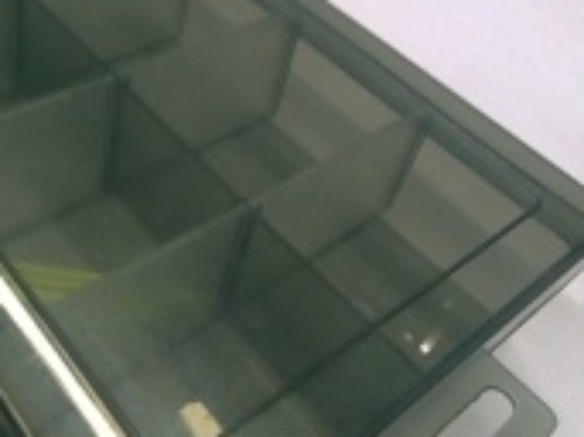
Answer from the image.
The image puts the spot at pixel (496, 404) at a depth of 16.2 centimeters.
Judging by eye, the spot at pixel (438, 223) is 17.5 centimeters from the camera.
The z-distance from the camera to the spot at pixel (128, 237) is 19.3 centimeters.
